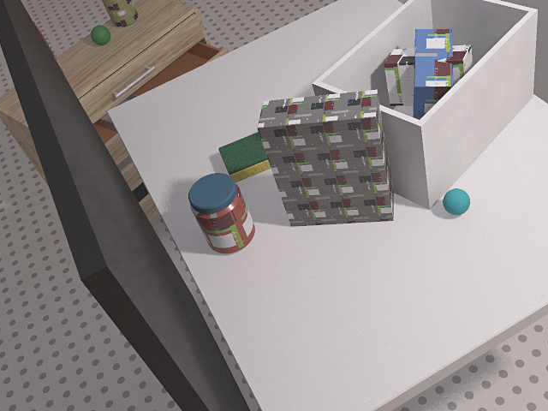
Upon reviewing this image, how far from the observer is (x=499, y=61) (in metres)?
0.962

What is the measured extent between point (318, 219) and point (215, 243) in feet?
0.536

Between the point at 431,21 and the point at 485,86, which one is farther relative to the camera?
the point at 431,21

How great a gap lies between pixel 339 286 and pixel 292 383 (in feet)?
0.520

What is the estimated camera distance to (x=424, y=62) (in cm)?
100.2

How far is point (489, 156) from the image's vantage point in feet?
3.410

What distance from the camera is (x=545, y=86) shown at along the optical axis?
163.4 cm

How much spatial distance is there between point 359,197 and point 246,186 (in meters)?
0.236

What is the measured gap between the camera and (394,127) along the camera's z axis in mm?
919

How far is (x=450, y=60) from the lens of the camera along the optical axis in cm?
99.0

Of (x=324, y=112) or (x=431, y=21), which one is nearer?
(x=324, y=112)

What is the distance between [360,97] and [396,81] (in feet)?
0.621

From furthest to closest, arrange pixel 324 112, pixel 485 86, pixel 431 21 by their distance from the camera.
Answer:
pixel 431 21 → pixel 485 86 → pixel 324 112

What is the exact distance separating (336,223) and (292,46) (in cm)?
51.1

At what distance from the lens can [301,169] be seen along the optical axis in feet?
3.085

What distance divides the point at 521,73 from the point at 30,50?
2.375 feet

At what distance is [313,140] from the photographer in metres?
0.896

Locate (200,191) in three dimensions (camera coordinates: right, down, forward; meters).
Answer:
(-0.108, -0.021, 0.983)

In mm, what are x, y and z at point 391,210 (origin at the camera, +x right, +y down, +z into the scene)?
(176, 7, 980)

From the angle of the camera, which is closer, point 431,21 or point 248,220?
point 248,220

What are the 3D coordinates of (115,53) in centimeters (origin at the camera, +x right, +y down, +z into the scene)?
(-45.7, -43.8, 192.5)

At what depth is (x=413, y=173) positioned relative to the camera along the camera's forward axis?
0.960 m

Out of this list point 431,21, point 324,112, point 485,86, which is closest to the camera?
point 324,112
